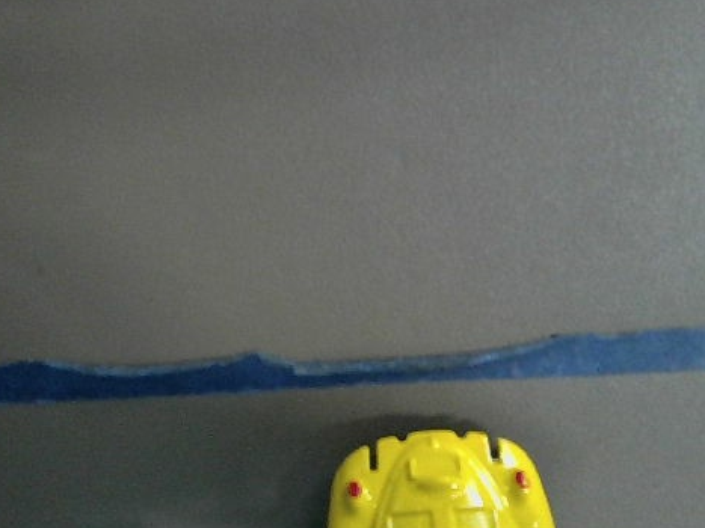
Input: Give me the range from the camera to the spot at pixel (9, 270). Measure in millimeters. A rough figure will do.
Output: 145
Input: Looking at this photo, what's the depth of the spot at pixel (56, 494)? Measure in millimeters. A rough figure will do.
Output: 159
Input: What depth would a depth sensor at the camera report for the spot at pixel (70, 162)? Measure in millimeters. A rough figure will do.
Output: 139
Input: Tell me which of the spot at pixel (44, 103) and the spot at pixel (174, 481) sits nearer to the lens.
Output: spot at pixel (44, 103)
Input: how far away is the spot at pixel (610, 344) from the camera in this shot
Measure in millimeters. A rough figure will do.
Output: 149
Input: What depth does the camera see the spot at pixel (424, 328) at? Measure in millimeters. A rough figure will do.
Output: 148
